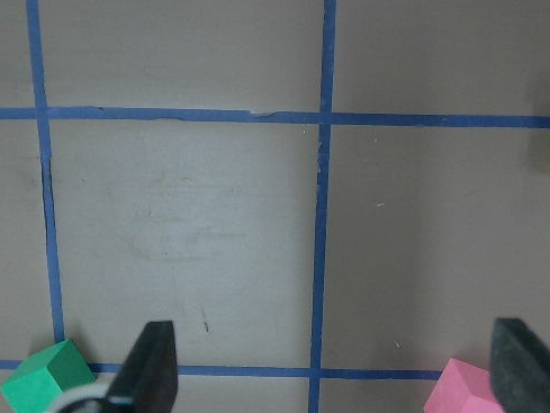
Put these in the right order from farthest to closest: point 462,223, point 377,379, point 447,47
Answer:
point 377,379 > point 462,223 > point 447,47

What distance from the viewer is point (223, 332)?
488 mm

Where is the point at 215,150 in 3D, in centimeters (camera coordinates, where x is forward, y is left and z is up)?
(44.9, 5.0, 4.8)

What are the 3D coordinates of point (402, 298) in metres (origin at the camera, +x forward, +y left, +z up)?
(0.473, -0.115, -0.083)

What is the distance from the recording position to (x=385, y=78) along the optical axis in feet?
1.41

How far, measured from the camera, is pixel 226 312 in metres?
0.48

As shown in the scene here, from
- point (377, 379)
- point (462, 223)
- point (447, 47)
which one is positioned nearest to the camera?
point (447, 47)

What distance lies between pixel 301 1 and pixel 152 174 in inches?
7.48

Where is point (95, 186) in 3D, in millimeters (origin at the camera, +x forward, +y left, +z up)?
(461, 155, 18)

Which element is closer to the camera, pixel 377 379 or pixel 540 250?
pixel 540 250

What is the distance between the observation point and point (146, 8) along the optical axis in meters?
0.42

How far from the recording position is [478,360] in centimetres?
48.3

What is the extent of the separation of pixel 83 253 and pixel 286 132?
0.691 feet

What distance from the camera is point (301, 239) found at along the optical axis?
0.46 m

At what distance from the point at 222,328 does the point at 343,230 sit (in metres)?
0.14

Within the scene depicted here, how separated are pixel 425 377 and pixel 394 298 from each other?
8.6 cm

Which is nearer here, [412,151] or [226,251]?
[412,151]

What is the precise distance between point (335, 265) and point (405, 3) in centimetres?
22.6

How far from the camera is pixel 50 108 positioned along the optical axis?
17.60 inches

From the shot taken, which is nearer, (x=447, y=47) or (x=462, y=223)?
(x=447, y=47)

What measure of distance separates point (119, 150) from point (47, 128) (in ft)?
0.20

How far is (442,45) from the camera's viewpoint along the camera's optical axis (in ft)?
1.38

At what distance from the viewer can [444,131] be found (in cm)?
43.6
